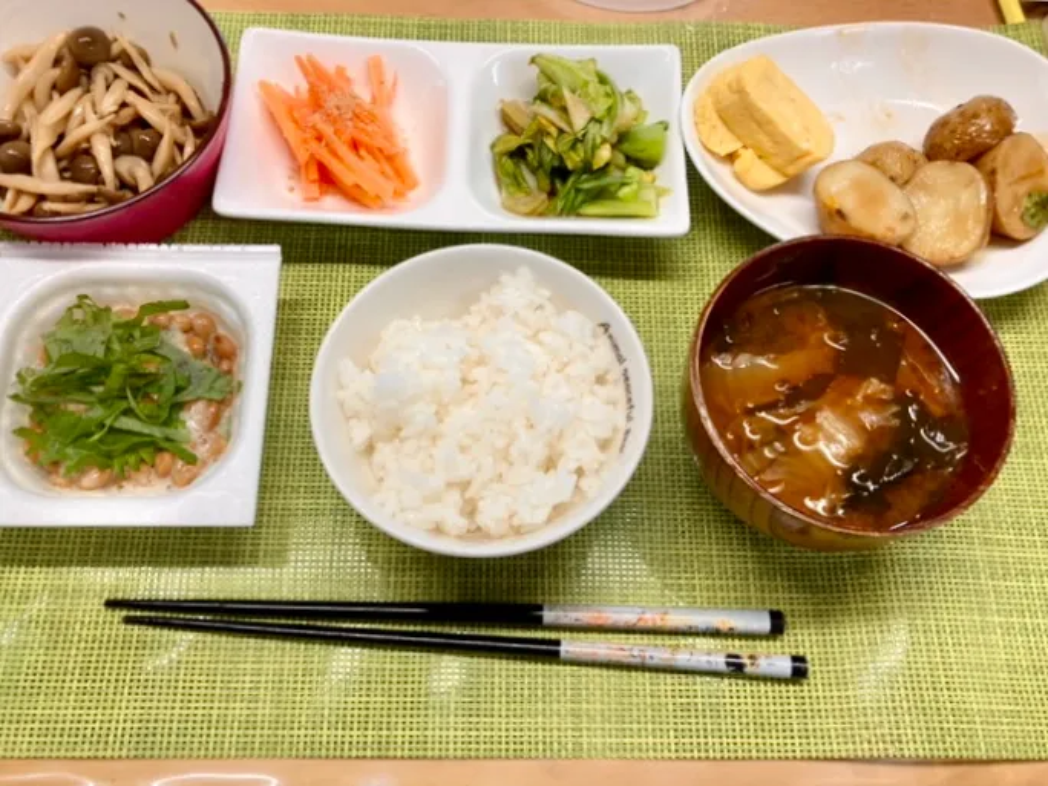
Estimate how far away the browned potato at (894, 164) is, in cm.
35.3
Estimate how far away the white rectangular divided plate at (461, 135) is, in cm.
36.6
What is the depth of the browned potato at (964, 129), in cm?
35.5
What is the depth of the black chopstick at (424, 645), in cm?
28.7
